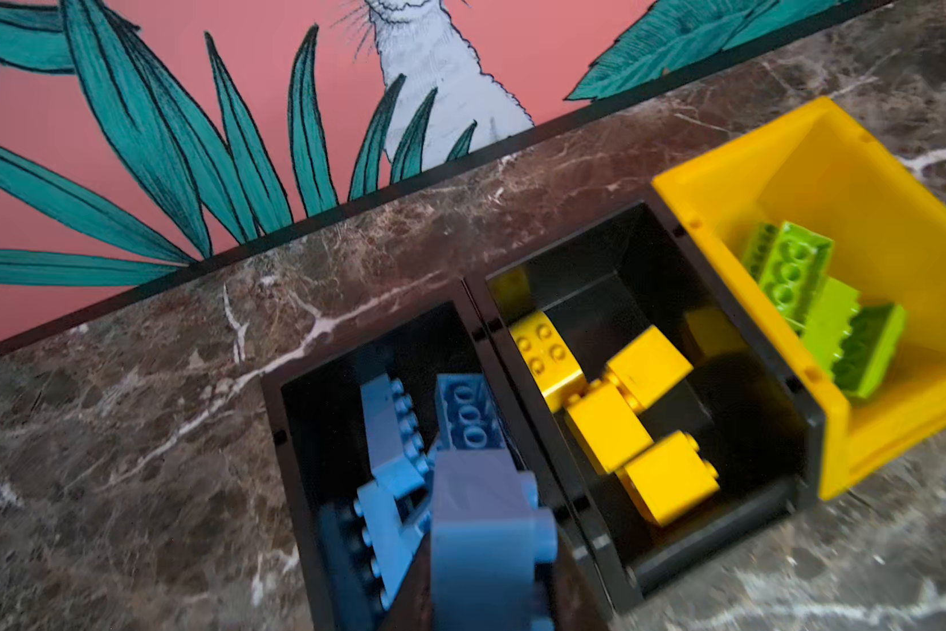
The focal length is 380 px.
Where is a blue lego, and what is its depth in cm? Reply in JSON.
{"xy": [394, 443], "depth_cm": 21.2}
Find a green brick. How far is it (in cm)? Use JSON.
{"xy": [869, 347], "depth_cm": 22.3}
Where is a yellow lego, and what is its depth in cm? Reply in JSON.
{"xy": [668, 478], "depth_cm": 20.9}
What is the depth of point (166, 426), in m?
0.290
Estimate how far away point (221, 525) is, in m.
0.261
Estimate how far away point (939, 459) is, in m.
0.229
